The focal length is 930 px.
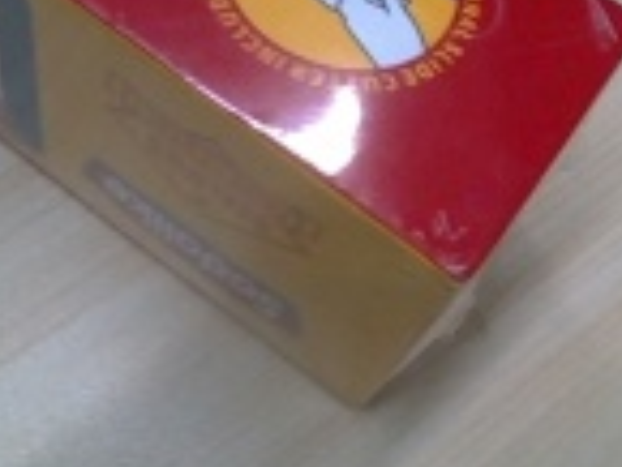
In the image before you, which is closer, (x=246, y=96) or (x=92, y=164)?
(x=246, y=96)

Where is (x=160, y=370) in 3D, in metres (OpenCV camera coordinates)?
(-0.024, 0.022, 0.147)

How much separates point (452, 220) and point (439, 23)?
2.8cm

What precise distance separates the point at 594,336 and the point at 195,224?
0.08 metres

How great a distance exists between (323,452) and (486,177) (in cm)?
5.7

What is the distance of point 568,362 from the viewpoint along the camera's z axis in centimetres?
16.4

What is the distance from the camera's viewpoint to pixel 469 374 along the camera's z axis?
159 millimetres

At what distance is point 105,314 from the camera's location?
0.15m

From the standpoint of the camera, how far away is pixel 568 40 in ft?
0.41

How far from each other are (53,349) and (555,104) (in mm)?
83

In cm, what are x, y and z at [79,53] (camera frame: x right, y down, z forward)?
(-3.0, -2.3, 11.8)

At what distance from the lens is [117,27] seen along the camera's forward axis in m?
0.11

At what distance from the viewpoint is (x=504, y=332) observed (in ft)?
0.54

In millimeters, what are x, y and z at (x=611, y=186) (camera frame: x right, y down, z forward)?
(58, -9, 184)

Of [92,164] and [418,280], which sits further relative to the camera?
[92,164]

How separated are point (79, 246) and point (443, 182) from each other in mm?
69

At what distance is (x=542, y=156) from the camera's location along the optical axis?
11.6 centimetres

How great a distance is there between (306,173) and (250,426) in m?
0.05

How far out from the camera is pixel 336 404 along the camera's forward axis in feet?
0.50

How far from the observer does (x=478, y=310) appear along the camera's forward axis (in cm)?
16.5
